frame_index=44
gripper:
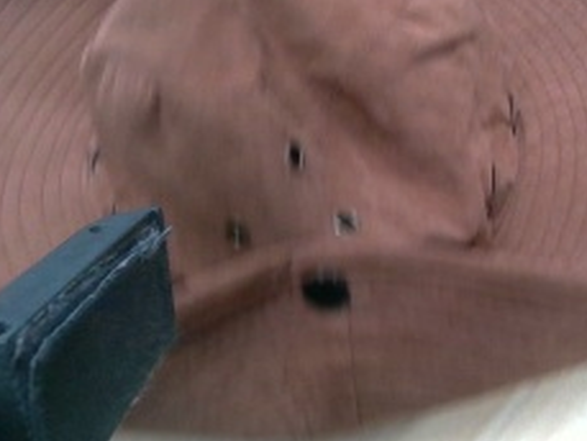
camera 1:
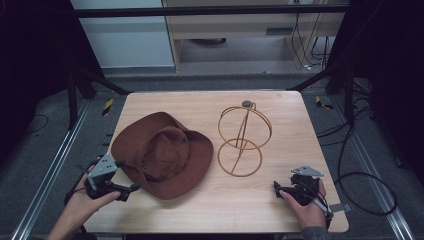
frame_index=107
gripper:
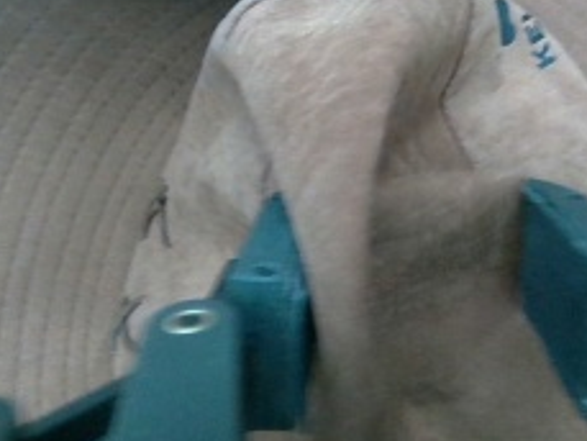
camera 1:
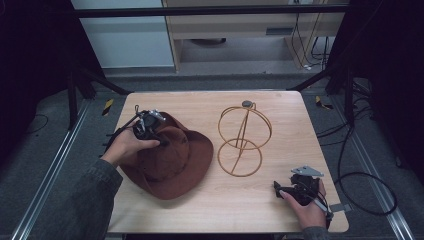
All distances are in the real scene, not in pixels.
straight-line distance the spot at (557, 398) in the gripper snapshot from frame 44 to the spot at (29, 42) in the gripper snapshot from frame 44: 288 millimetres
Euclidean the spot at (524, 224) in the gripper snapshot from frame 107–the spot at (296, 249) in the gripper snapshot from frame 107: 43 millimetres
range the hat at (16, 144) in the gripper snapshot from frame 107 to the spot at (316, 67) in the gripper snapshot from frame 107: 142 millimetres
